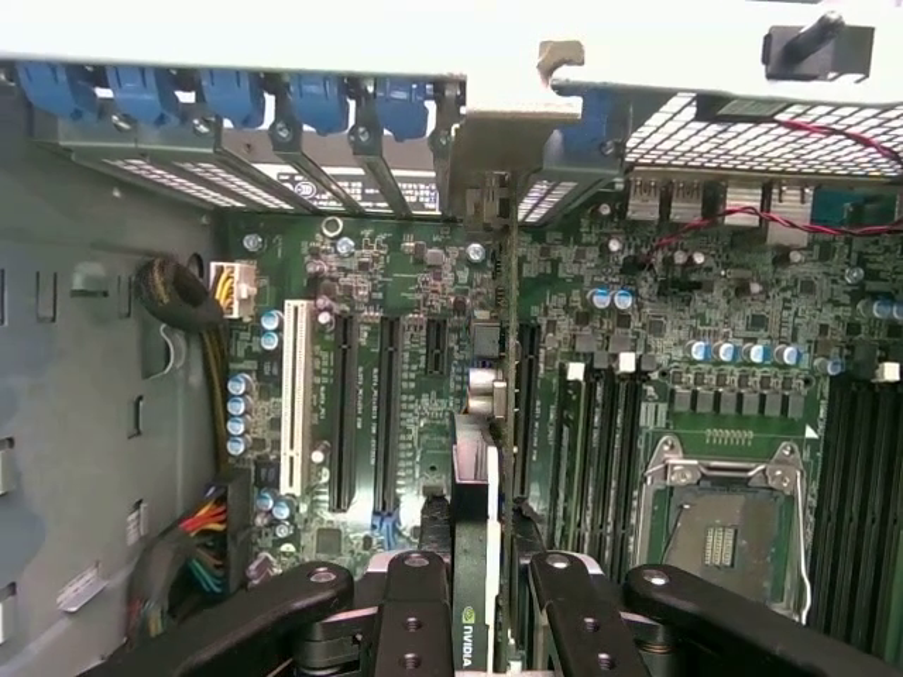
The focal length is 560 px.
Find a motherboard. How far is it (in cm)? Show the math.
Position in the image: (679, 366)
Opposite edges: (232, 370), (827, 414)
Size in pixels = sqrt((827 - 232)**2 + (414 - 370)**2) = 597 px
Real size ~ 27.2 cm
Distance from the camera = focal length * real size / size in pixels = 560 * 27.2 / 597 = 25.5 cm
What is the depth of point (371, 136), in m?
0.137
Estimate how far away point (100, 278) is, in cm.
17.1
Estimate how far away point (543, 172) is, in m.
0.143
